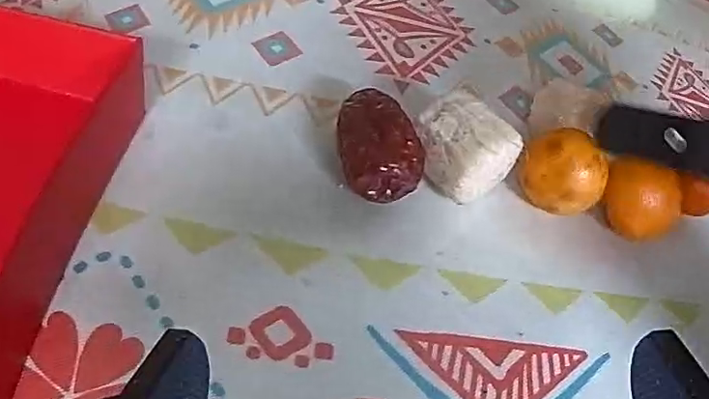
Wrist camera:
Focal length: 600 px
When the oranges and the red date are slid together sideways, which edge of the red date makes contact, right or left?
Right.

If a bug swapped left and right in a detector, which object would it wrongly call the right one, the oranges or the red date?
The red date.

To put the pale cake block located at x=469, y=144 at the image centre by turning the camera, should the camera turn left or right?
Right.

